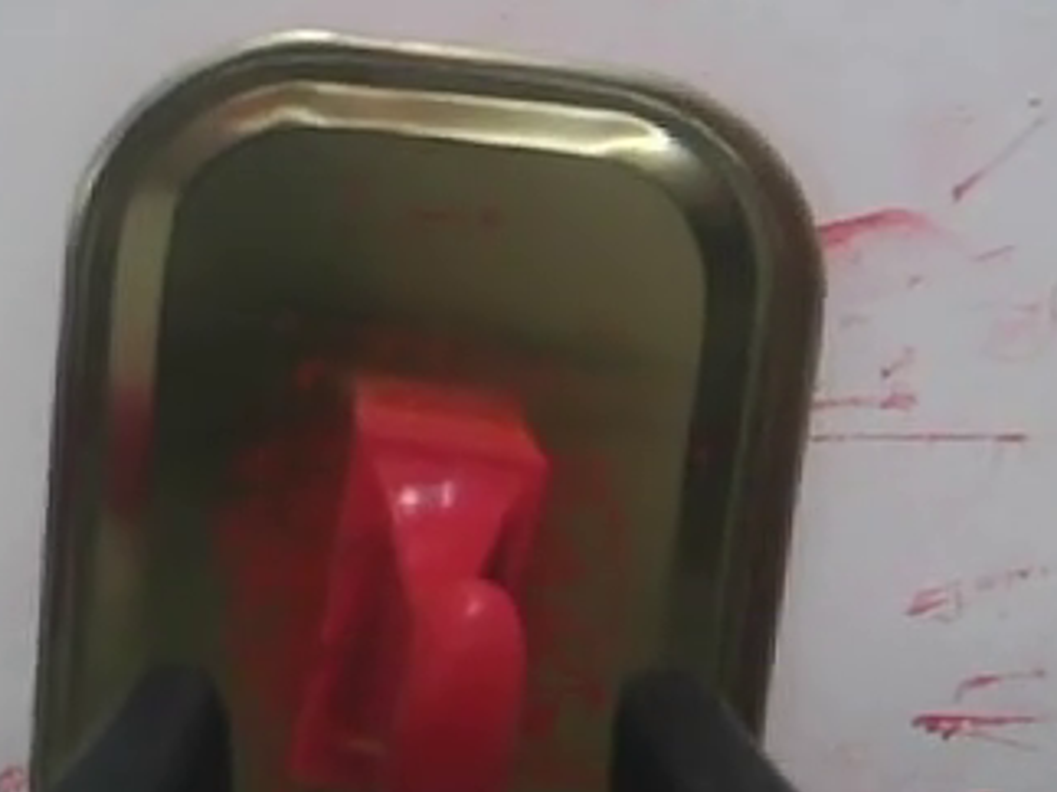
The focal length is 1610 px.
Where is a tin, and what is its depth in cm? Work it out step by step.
Pixel: (325, 214)
Opposite edges: (46, 566), (770, 650)
Apparent size = √((770 − 46)² + (650 − 566)²) = 729 px
Physical size ≈ 8.9 cm
Depth = focal length × physical size / apparent size = 1610 × 8.9 / 729 = 19.7 cm
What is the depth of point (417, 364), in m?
0.192
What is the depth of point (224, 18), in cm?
18.2
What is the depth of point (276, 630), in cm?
19.6
